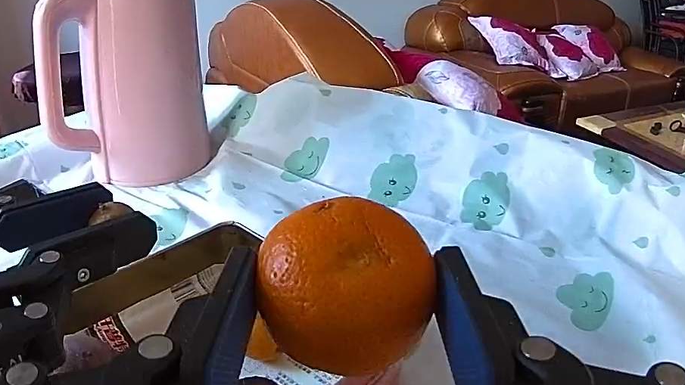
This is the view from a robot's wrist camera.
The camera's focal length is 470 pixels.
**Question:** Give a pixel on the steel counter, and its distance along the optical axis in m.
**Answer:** Not in frame

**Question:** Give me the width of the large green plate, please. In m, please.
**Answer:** Large green plate not visible

**Question:** Can you see the large orange? (yes/no)
**Answer:** Yes

